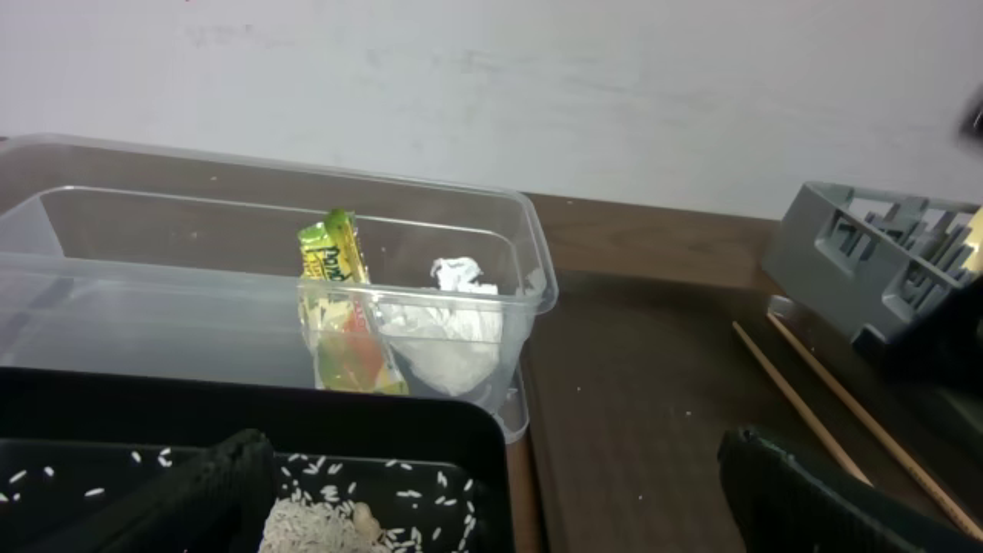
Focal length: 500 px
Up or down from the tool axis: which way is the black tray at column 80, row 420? It's down in the gripper's frame.
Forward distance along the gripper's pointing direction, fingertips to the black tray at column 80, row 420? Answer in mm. Around 118 mm forward.
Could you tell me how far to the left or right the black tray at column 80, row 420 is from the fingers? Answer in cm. Approximately 20.6 cm to the left.
